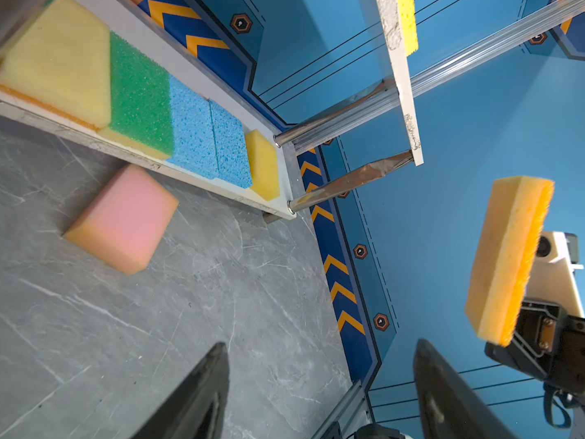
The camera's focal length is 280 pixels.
Tell me the along-axis distance from the gripper's tips to the pink sponge.

19.2 centimetres.

Determine the left-right offset of the pink sponge from the fingertips.

Left 20.5 centimetres.

